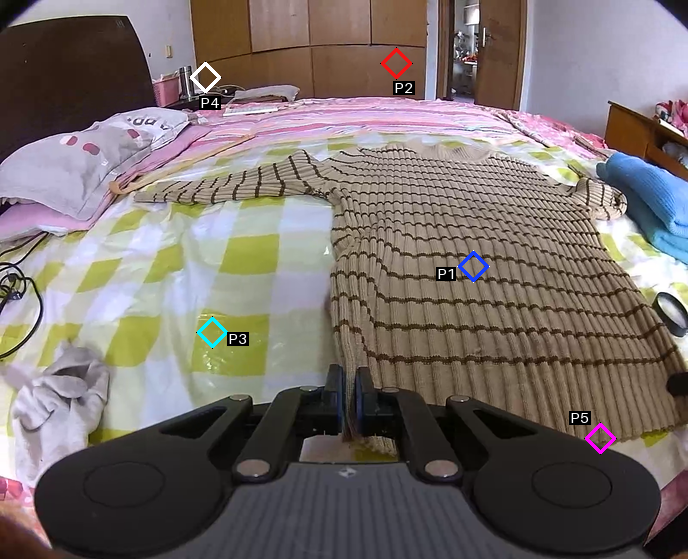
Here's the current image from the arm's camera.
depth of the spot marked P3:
230 mm.
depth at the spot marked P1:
274 mm.
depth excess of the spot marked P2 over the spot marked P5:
1710 mm.
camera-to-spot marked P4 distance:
1795 mm.
